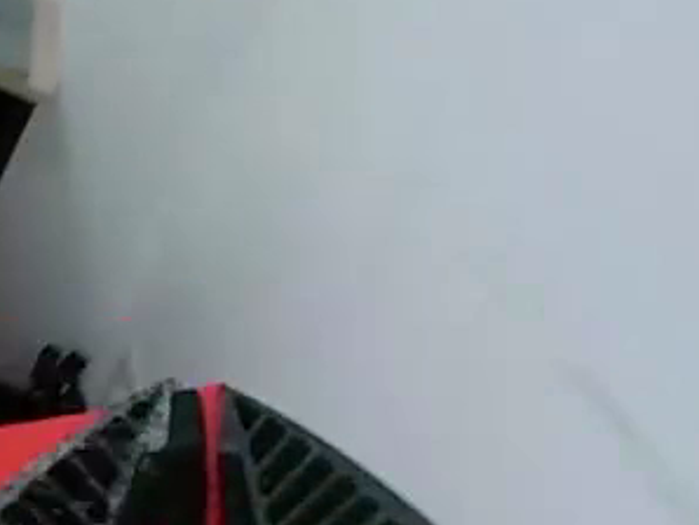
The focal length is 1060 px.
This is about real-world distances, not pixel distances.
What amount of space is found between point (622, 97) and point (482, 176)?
0.487 feet

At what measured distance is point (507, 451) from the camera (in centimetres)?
73.7

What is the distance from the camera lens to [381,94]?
1054 mm

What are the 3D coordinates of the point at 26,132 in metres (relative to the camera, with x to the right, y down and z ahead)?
(-0.480, -0.195, 1.557)

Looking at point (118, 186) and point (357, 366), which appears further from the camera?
point (118, 186)

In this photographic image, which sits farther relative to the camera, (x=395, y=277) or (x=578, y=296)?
(x=395, y=277)

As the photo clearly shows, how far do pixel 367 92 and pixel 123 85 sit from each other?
24.37 inches

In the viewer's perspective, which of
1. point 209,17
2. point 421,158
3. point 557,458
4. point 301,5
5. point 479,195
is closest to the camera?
point 557,458

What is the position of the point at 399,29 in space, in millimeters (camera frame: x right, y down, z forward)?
(48, -226, 1056)

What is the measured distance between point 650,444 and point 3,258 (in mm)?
1201

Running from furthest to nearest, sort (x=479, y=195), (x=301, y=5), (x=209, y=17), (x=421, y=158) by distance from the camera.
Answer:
(x=209, y=17) → (x=301, y=5) → (x=421, y=158) → (x=479, y=195)

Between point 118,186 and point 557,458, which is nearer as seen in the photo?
point 557,458

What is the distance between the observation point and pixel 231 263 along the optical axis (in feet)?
4.129

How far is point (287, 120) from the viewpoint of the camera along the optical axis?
48.29 inches

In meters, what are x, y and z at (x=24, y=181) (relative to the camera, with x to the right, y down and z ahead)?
(-0.489, -0.123, 1.570)

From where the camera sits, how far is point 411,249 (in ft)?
3.010

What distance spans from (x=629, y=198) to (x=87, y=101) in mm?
1090

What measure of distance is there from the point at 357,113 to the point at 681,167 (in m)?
0.460

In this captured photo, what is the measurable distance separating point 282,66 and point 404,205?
0.396 meters

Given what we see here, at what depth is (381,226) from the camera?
97.4cm

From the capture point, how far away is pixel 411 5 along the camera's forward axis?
3.430 feet

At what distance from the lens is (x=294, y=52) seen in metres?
1.262

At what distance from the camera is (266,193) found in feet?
4.016
